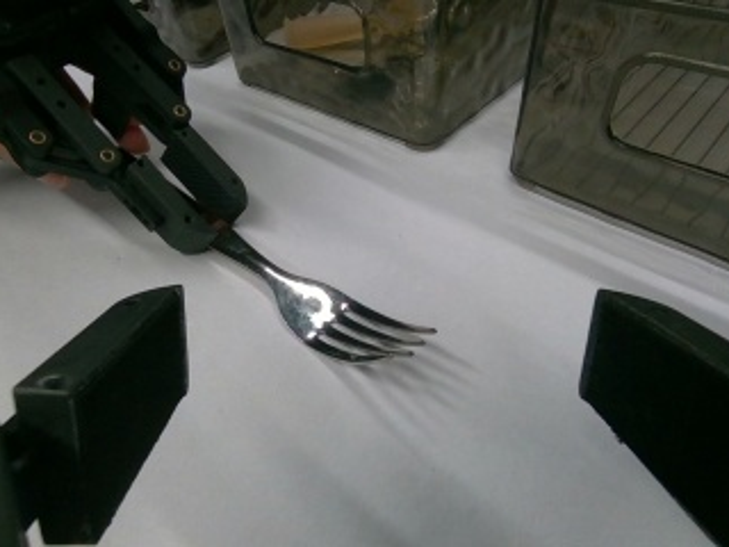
[request] How far is pixel [677, 263] from me, looking through this camera (inches)? Use a full sentence.
[reply] Seen from the camera, pixel [677, 263] lies at a depth of 7.1 in.
[request] What depth does the camera see pixel [686, 229] at (inches)? Use a full sentence.
[reply] The depth of pixel [686, 229] is 7.0 in.
[request] How far away from the viewer does pixel [297, 23] sit (inches)? Use a full sentence.
[reply] From where the picture was taken, pixel [297, 23] is about 9.3 in away.
[request] Please determine whether pixel [472, 313] is closer to the camera than pixel [295, 153]. Reply YES or NO.
[reply] YES
[request] checking depth order, pixel [579, 226] or pixel [602, 461] nearer the camera? Use a full sentence.
[reply] Of pixel [579, 226] and pixel [602, 461], nearest the camera position is pixel [602, 461].
